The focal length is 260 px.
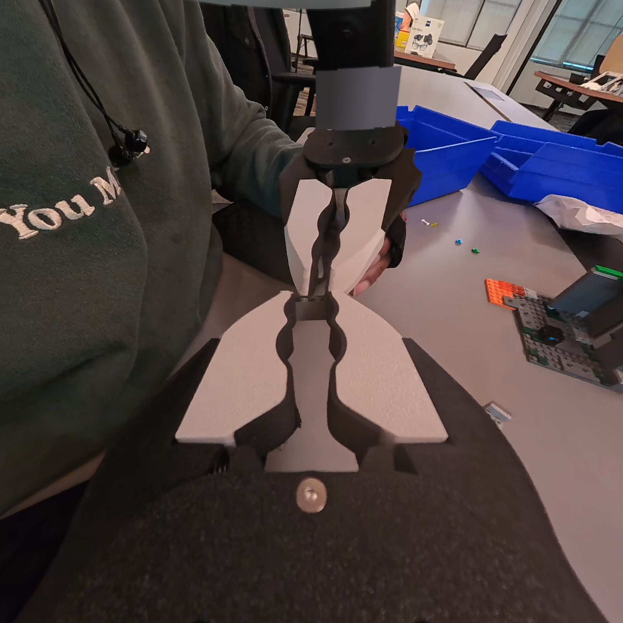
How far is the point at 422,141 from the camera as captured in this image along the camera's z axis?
1.989 feet

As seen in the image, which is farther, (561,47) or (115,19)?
(561,47)

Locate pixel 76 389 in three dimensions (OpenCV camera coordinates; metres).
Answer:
(-0.145, 0.048, 0.161)

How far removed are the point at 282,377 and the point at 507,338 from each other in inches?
12.82

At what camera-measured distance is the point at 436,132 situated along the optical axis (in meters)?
0.574

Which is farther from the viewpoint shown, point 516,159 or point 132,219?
point 516,159

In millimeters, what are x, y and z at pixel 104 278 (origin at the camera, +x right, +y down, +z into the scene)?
(-130, -21, 164)

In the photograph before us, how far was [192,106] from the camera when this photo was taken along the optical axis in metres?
0.239

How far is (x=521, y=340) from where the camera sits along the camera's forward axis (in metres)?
0.303

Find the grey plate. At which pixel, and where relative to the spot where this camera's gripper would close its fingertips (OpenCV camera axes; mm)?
(310, 310), offset (-1, 8, -6)

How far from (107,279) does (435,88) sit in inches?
59.47

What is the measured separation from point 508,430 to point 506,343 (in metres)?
0.107

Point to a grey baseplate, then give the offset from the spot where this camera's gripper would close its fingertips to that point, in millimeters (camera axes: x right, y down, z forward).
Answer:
[566, 340], offset (298, 43, 161)

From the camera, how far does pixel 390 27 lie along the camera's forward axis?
0.139 m

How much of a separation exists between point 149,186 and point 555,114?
646.3 cm

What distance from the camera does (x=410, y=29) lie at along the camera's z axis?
2.193 meters

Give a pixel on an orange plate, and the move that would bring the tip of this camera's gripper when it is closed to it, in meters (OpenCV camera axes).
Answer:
(502, 290), offset (0.257, -0.019, 0.207)

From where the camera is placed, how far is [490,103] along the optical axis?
3.442 feet

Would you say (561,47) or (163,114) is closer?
(163,114)

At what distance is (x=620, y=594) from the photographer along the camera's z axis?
16.9 centimetres
